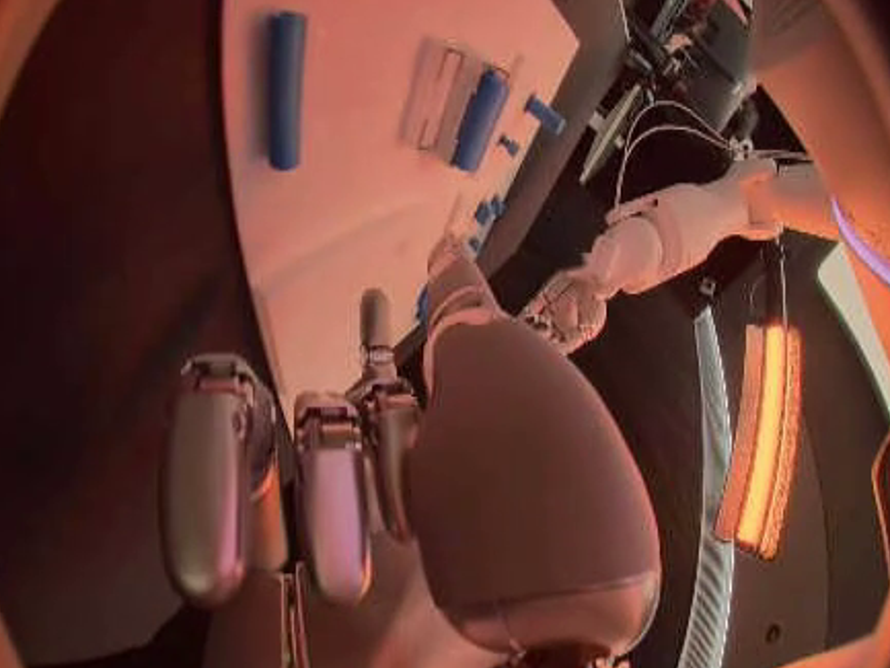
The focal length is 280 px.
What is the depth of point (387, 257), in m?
0.243
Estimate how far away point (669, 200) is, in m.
0.310
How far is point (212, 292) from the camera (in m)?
0.119
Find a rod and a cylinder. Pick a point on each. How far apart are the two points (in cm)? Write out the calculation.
Rod: at (280, 89), depth ~ 7.2 cm
Cylinder: at (481, 118), depth ~ 16.1 cm
Difference across the image ~ 10.4 cm
Depth difference = 16.1 - 7.2 = 8.9 cm
Straight-line distance = sqrt(difference across the image**2 + depth difference**2) = sqrt(10.4**2 + 8.9**2) = 13.7 cm
